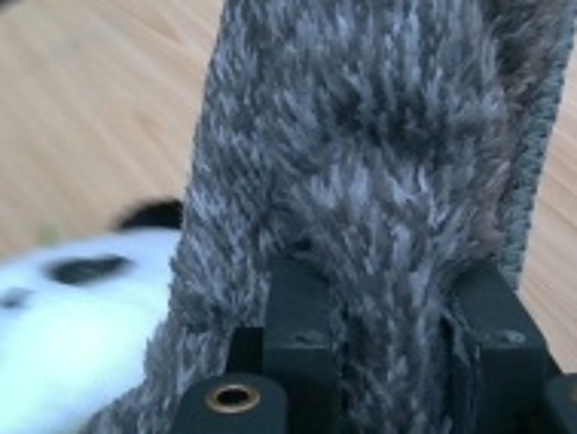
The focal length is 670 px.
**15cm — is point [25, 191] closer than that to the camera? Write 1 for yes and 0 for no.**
0

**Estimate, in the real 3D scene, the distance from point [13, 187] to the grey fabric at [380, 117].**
33.9cm

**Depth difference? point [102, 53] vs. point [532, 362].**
36.3cm

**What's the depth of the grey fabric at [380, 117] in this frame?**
8.6cm

